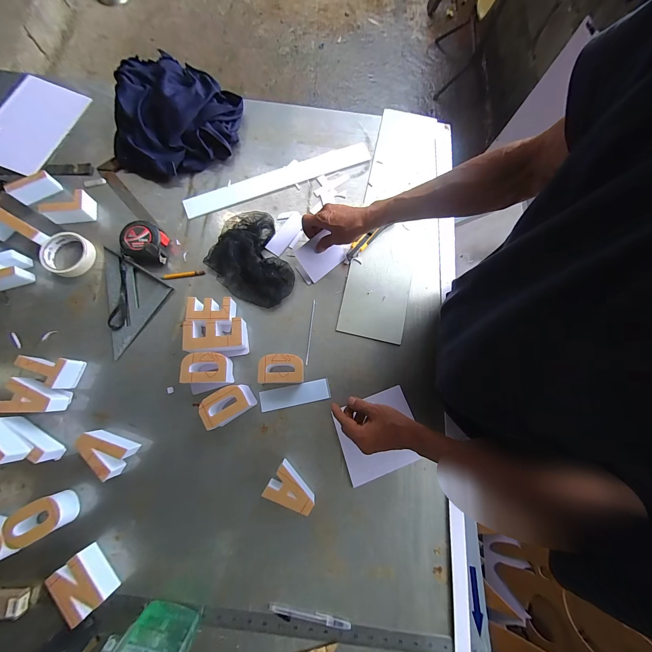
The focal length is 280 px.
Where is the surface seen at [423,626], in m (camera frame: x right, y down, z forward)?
(0.162, 0.500, 0.465)

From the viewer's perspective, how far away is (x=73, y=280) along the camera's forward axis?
0.59m

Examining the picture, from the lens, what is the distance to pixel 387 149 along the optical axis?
694 millimetres

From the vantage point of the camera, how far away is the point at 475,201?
1.406ft

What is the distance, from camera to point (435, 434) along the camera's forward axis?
41.0 centimetres

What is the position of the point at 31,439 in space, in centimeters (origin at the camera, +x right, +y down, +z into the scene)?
(-50.2, 19.4, 47.6)

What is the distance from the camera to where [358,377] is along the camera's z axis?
0.56 metres

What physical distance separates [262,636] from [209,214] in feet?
2.60

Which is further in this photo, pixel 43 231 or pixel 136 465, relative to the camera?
pixel 43 231

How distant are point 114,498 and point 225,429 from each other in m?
0.23

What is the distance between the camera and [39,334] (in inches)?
21.74

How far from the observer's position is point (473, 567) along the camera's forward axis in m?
1.08

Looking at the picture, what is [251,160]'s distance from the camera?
0.67 metres

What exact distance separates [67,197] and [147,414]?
21.27 inches

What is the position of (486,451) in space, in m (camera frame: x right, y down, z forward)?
(0.217, 0.170, 0.378)

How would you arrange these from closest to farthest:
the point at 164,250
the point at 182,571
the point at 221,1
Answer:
1. the point at 182,571
2. the point at 164,250
3. the point at 221,1

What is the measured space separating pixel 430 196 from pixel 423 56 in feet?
7.18

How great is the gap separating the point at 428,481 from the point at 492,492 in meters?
0.20

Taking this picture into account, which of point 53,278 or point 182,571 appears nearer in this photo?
point 182,571

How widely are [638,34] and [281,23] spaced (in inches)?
96.40

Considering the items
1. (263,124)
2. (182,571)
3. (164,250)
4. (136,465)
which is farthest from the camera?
(263,124)

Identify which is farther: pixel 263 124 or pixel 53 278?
pixel 263 124

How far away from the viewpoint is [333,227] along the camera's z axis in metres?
0.51
